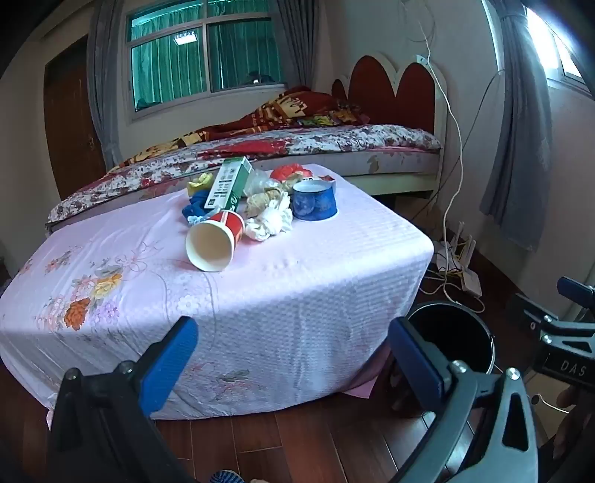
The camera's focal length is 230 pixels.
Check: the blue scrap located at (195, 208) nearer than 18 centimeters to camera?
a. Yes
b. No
b
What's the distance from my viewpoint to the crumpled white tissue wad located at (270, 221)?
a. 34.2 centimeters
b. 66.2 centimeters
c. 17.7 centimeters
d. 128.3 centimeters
a
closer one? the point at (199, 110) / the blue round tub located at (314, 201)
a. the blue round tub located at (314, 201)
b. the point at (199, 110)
a
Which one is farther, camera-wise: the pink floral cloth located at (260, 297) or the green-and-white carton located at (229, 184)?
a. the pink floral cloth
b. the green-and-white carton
b
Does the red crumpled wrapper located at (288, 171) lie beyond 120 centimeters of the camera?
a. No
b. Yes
a
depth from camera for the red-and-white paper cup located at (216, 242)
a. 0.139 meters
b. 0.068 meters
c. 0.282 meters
c
